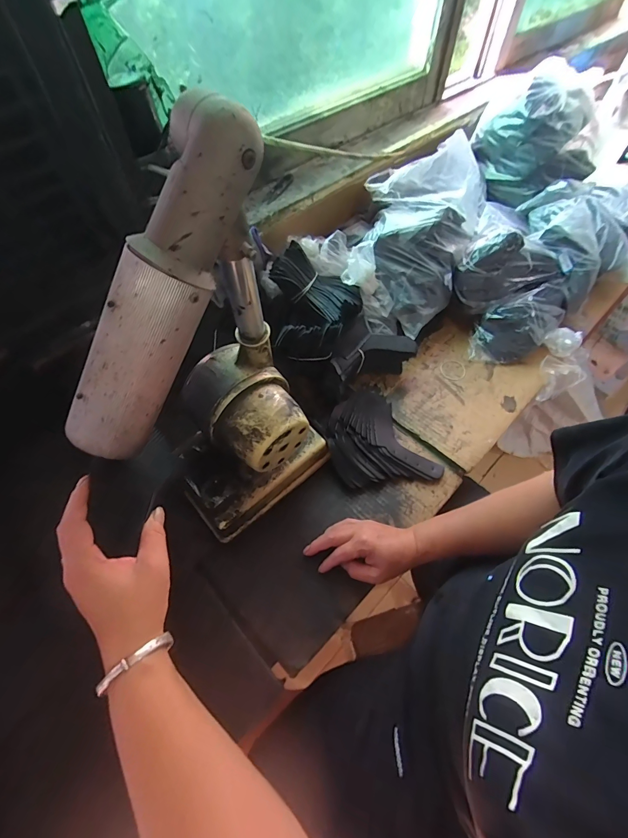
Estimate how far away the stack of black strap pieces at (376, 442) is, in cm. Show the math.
Opposite edges: (332, 465), (442, 465)
True size ≈ 18.7 cm
Size in pixels = 442 - 332 = 110 px
Focal length ≈ 360 px
Distance = focal length * true size / size in pixels = 360 * 18.7 / 110 = 61.2 cm
